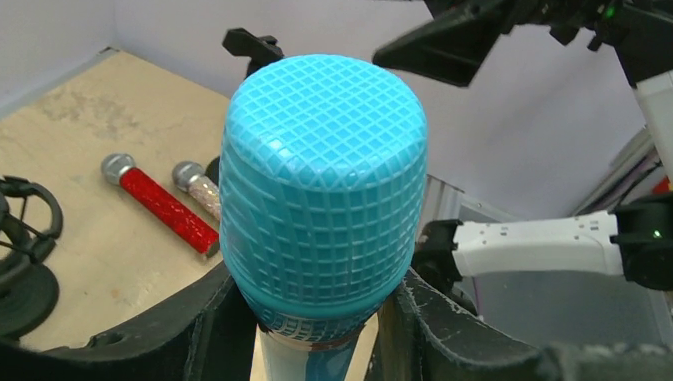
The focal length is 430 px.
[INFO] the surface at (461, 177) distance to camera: 35.0 inches
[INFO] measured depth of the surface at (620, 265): 18.5 inches
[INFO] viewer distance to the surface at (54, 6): 29.7 inches
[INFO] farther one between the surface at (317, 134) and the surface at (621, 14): The surface at (621, 14)
